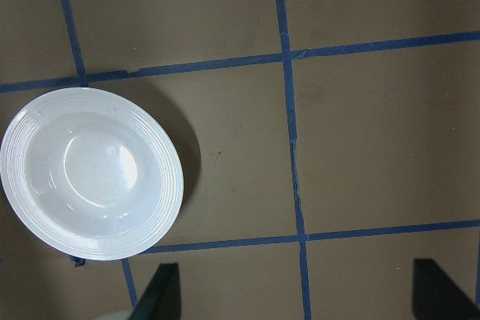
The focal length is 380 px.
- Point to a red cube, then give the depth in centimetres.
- No red cube in this image
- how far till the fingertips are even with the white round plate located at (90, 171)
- 32.5 cm
